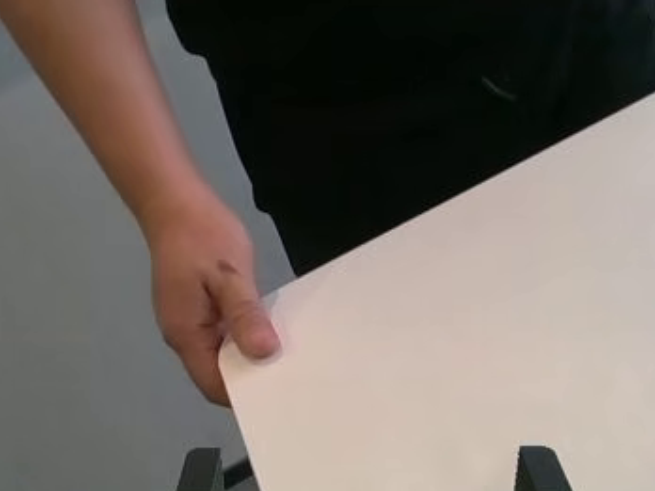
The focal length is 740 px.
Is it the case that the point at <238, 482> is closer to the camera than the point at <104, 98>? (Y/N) N
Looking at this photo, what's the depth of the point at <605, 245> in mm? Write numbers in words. three hundred seventy-four millimetres
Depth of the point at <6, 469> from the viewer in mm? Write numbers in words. one thousand five hundred nine millimetres
